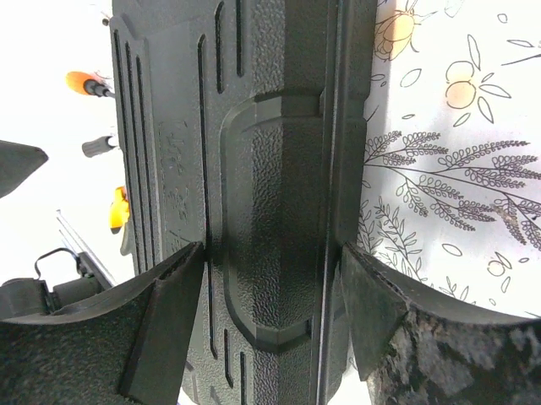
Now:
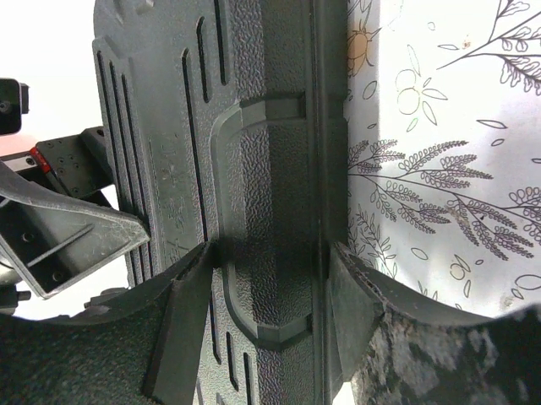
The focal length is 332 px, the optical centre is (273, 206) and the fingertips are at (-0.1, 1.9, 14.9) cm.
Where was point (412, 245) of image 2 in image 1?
[444, 241]
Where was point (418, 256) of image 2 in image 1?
[450, 252]
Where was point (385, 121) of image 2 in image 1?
[426, 112]
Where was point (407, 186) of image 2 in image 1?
[447, 182]
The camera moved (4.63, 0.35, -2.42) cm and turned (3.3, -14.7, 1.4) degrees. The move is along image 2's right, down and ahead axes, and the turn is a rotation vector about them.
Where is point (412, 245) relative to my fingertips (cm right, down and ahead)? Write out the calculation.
Same point in image 1: (444, 241)
Lens distortion: small
With the camera's turn undone = (444, 241) rotated by (-3.3, 14.7, -1.4) degrees = (575, 263)
Shift in x = 575 - 412 = 163 px
Pixels from centre = 575 - 273 = 302 px
Depth = (focal length * move right - pixels from centre * move ahead) / shift = (332 * 4.63 - 302 * (-2.42)) / 163 = (1537.16 - (-730.84)) / 163 = 2268 / 163 = 13.9 cm
Right of the camera = (x - centre x) * depth / focal length = (412 - 273) * 13.9 / 332 = 5.8 cm
Down from the camera = (y - centre y) * depth / focal length = (245 - 206) * 13.9 / 332 = 1.6 cm
From the fingertips = (right, down, depth) - fingertips = (5.8, 1.6, 13.9) - (-0.1, 1.9, 14.9) = (5.9, -0.3, -1.0) cm
Between the fingers? no
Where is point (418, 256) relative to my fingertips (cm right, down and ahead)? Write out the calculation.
Same point in image 1: (450, 252)
Lens distortion: small
With the camera's turn undone = (450, 252) rotated by (-3.3, 14.7, -1.4) degrees = (585, 277)
Shift in x = 585 - 418 = 167 px
Pixels from centre = 585 - 273 = 312 px
Depth = (focal length * move right - pixels from centre * move ahead) / shift = (332 * 4.63 - 312 * (-2.42)) / 167 = (1537.16 - (-755.04)) / 167 = 2292.2 / 167 = 13.7 cm
Right of the camera = (x - centre x) * depth / focal length = (418 - 273) * 13.7 / 332 = 6.0 cm
Down from the camera = (y - centre y) * depth / focal length = (256 - 206) * 13.7 / 332 = 2.1 cm
From the fingertips = (right, down, depth) - fingertips = (6.0, 2.1, 13.7) - (-0.1, 1.9, 14.9) = (6.1, 0.2, -1.2) cm
Between the fingers? no
